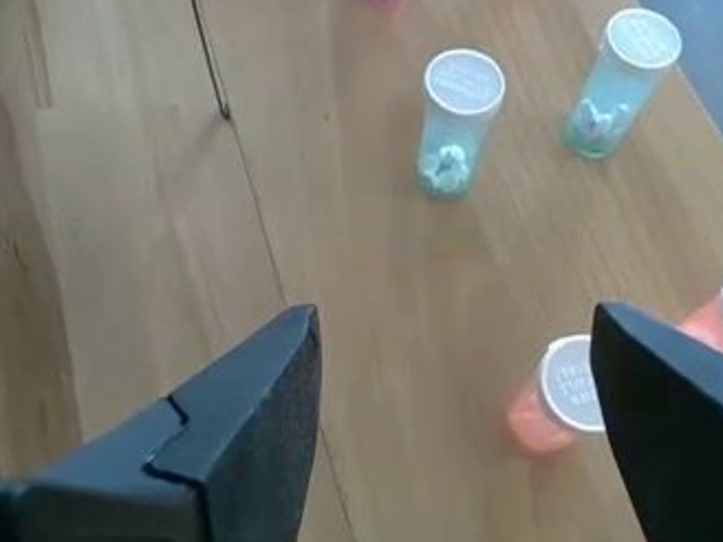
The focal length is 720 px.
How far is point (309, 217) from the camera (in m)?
0.275
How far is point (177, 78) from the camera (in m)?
0.476
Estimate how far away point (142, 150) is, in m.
0.450
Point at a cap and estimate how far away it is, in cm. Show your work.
Position in the image: (565, 371)
Edges: (561, 340), (575, 429)
Size in the image = sqrt((575 - 561)**2 + (429 - 340)**2) = 90 px
Physical size ~ 2.3 cm
Distance = focal length * physical size / size in the image = 720 * 2.3 / 90 = 18.4 cm
